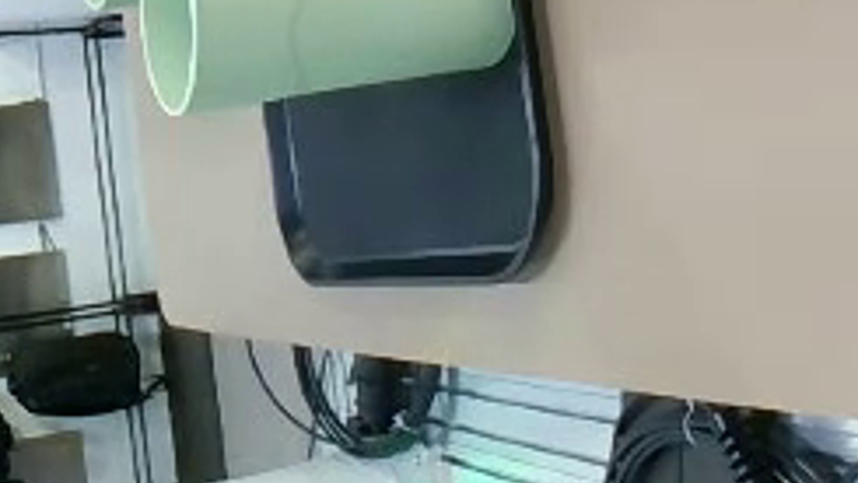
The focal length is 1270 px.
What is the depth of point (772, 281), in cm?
43.9
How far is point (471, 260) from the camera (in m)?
0.635
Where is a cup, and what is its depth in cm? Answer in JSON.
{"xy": [264, 8], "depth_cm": 51.3}
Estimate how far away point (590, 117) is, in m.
0.531
